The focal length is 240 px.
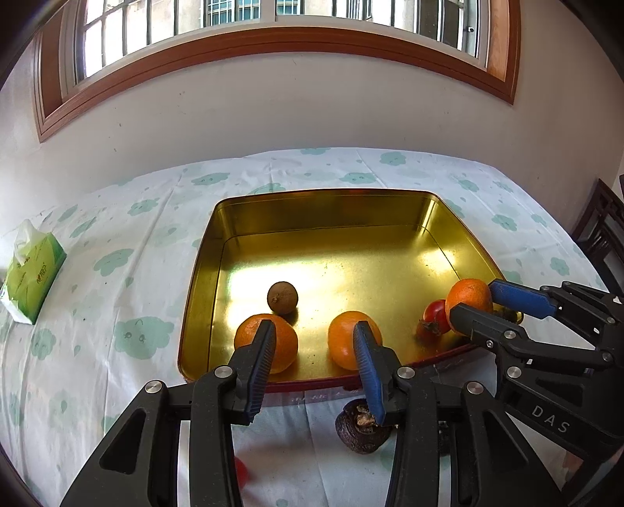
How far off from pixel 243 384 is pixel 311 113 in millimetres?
577

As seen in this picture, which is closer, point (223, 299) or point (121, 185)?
point (223, 299)

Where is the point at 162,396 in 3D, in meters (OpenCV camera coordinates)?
(-0.048, 0.042, 0.056)

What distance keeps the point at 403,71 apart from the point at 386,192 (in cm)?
46.9

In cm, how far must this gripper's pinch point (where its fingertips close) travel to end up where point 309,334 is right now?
4.9

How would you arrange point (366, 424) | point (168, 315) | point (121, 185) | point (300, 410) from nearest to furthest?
point (366, 424) < point (300, 410) < point (168, 315) < point (121, 185)

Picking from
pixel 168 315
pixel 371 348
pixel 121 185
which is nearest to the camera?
pixel 371 348

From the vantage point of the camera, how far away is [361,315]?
152mm

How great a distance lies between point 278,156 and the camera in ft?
1.344

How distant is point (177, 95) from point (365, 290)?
1.909ft

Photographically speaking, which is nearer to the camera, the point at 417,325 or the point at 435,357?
the point at 435,357

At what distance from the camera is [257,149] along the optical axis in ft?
1.737

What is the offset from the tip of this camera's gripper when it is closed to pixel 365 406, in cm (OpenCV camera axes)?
(3.0, 4.9, -1.0)

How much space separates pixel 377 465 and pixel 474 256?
190 mm

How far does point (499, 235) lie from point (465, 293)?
0.751 feet

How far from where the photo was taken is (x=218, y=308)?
18.7cm

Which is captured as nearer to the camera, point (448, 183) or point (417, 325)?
point (417, 325)

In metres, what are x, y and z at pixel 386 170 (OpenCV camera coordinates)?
(0.129, -0.165, 0.389)

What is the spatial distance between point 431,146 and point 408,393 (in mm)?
711

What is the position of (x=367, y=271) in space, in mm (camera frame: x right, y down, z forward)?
(50, 7, 222)

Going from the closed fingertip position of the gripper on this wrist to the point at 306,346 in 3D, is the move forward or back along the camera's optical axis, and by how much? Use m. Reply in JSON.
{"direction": "forward", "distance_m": 0.038}

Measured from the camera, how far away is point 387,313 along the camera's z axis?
0.620ft

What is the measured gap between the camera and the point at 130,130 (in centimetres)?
40.6

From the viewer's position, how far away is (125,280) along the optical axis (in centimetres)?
20.3

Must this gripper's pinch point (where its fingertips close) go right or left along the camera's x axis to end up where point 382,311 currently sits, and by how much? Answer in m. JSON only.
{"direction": "right", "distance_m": 0.057}

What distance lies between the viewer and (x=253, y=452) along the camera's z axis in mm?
112

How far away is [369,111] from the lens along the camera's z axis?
49.9cm
